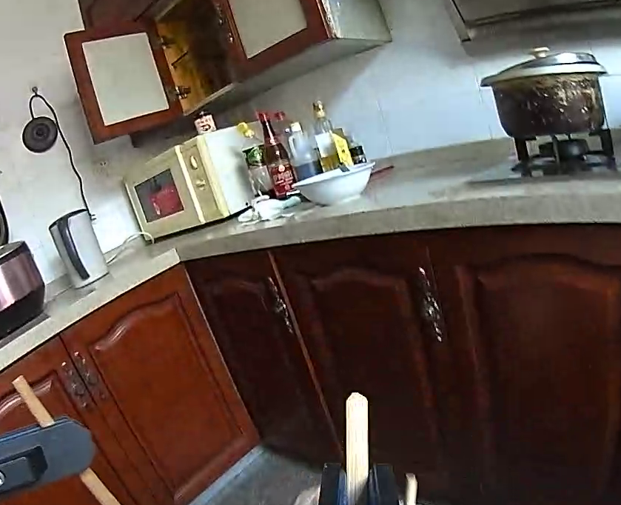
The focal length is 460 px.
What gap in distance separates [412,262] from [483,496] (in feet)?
1.96

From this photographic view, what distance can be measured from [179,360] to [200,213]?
0.49 m

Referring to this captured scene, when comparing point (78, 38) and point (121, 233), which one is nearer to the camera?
point (78, 38)

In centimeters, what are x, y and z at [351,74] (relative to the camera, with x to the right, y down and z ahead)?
(12.1, -58.8, 141.0)

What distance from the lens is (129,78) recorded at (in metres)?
1.41

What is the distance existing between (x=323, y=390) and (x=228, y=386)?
409 mm

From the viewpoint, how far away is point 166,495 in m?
1.21

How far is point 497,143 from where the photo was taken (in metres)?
1.18

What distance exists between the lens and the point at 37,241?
4.968ft

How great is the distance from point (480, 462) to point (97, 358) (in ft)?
3.31

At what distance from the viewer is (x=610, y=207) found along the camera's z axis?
1.774ft

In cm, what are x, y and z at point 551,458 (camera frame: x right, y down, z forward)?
(48.4, 39.2, 75.2)

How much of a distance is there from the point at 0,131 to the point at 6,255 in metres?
0.71

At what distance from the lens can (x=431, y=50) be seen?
1206mm

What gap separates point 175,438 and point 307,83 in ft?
4.07

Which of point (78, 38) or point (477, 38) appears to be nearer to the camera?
point (477, 38)

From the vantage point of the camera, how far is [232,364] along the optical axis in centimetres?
138.9

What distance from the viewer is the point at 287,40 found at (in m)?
1.16

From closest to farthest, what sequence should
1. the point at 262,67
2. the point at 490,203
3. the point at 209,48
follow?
the point at 490,203
the point at 262,67
the point at 209,48

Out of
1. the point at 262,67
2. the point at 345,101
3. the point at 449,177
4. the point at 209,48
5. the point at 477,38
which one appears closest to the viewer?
the point at 449,177

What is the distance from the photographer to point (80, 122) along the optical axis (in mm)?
1653

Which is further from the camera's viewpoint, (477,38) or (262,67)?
(262,67)

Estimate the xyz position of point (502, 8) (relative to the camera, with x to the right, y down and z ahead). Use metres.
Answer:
(0.450, -0.649, 0.969)
